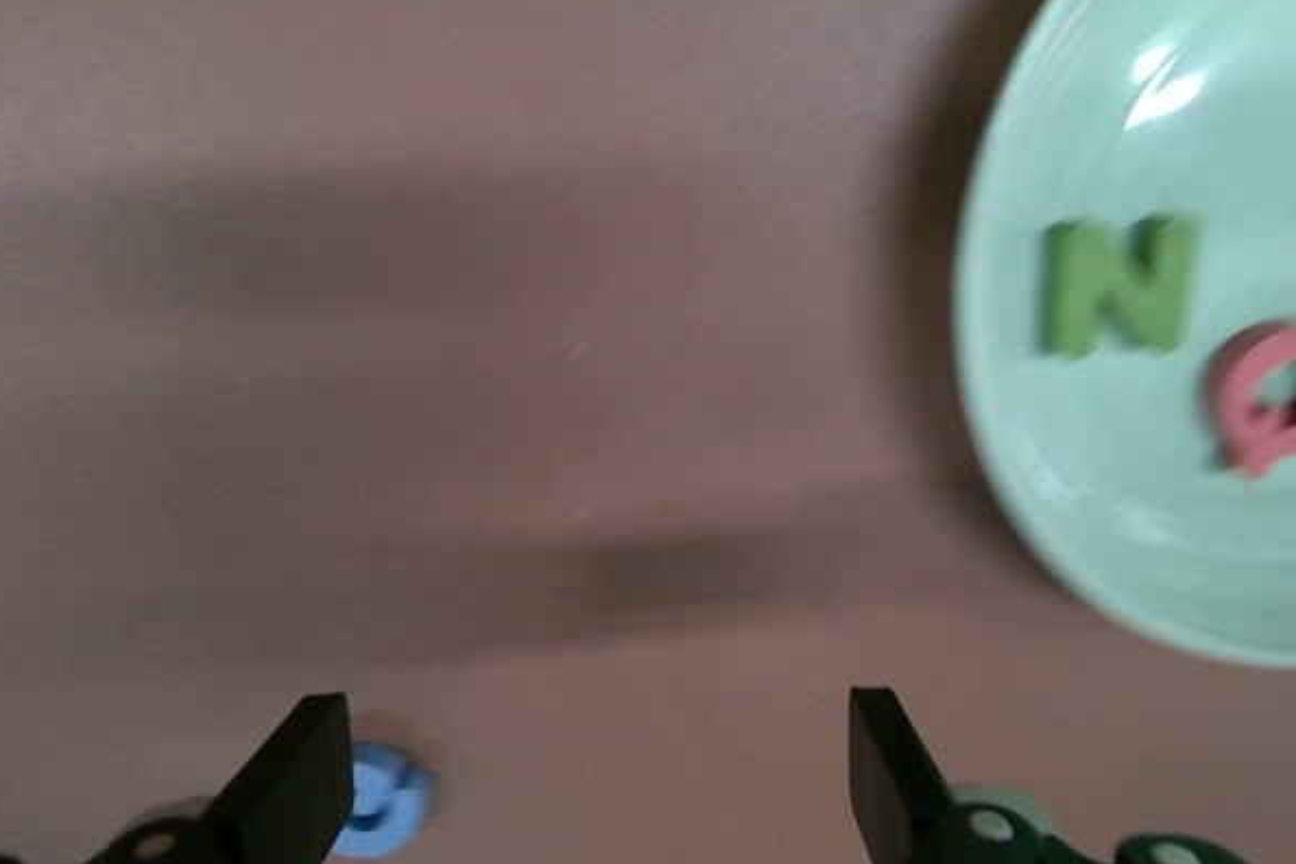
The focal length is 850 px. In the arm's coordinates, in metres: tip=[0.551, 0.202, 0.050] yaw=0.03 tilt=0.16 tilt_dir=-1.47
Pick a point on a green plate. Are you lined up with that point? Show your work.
Green plate: pixel (1177, 84)
Spot straight below the gripper: (607, 572)
Offset right in the image ≈ 0.128 m
Offset up in the image ≈ 0.116 m
Image right, in the arm's axes = (cos(yaw), sin(yaw)) = (cos(0.03), sin(0.03)) = (1.000, 0.030)
Image up, in the arm's axes = (-sin(yaw), cos(yaw)) = (-0.030, 1.000)
Move = offset right × image right + offset up × image up = 0.128 × (1.000, 0.030) + 0.116 × (-0.030, 1.000) = (0.125, 0.120) m
New position = tip + move = (0.551, 0.202) + (0.125, 0.120) = (0.676, 0.322) m
Length of the move = √(0.125² + 0.120²) = 0.173 m
Lined up (within 0.02 m)? 0.173 ≥ 0.02, so no
